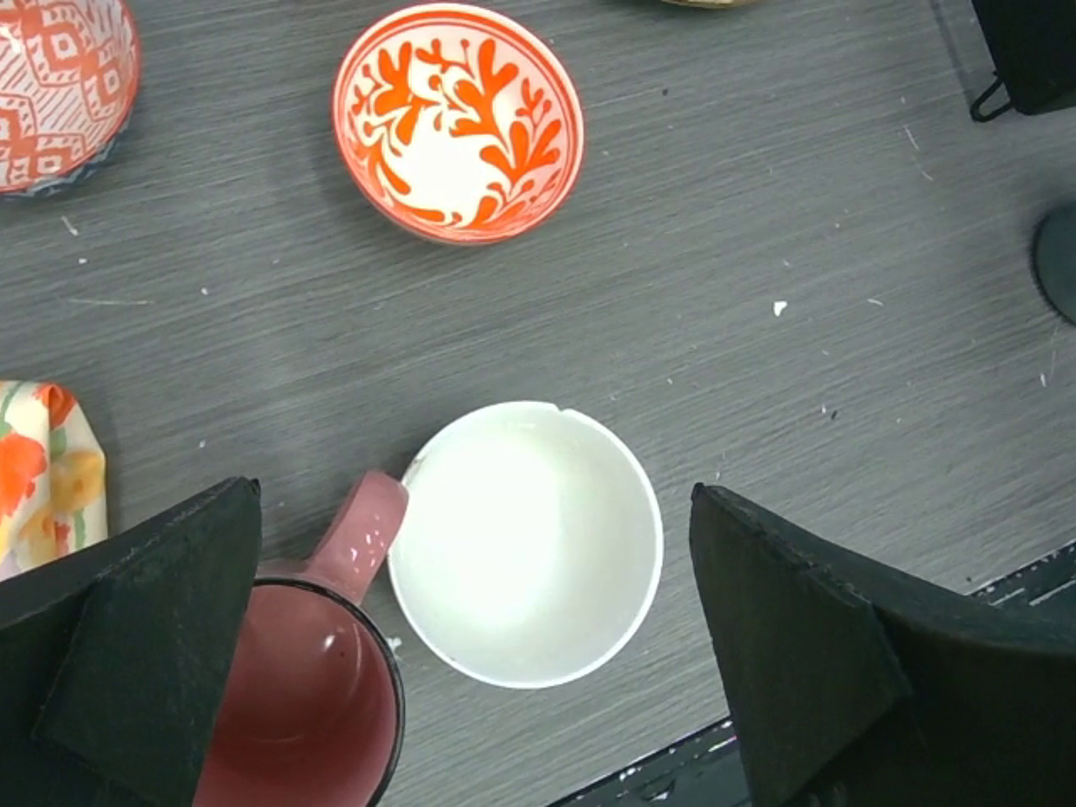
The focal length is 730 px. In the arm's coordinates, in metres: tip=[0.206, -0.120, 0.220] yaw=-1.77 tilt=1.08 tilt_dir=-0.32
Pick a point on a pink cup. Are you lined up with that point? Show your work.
Pink cup: at (305, 747)
Spot straight below the gripper: (411, 516)
Gap right in the picture ≈ -0.034 m
Gap up in the picture ≈ -0.094 m
Picture right, in the arm's axes = (cos(yaw), sin(yaw)) = (cos(-1.77), sin(-1.77)) = (-0.198, -0.980)
Picture up, in the arm's axes = (-sin(yaw), cos(yaw)) = (0.980, -0.198)
Move = gap right × picture right + gap up × picture up = -0.034 × (-0.198, -0.980) + (-0.094) × (0.980, -0.198) = (-0.085, 0.052) m
Target = tip + move = (0.206, -0.120) + (-0.085, 0.052) = (0.121, -0.068) m
Distance to move = √((-0.085)² + 0.052²) = 0.100 m
Lined up (within 0.02 m)? 0.100 ≥ 0.02, so no
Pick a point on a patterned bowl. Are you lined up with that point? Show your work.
Patterned bowl: at (458, 118)
Spot straight below the gripper: (411, 516)
Gap right in the picture ≈ 0.029 m
Gap up in the picture ≈ 0.202 m
Picture right, in the arm's axes = (cos(yaw), sin(yaw)) = (cos(-1.77), sin(-1.77)) = (-0.198, -0.980)
Picture up, in the arm's axes = (-sin(yaw), cos(yaw)) = (0.980, -0.198)
Move = gap right × picture right + gap up × picture up = 0.029 × (-0.198, -0.980) + 0.202 × (0.980, -0.198) = (0.192, -0.068) m
Target = tip + move = (0.206, -0.120) + (0.192, -0.068) = (0.398, -0.188) m
Distance to move = √(0.192² + (-0.068)²) = 0.204 m
Lined up (within 0.02 m)? 0.204 ≥ 0.02, so no
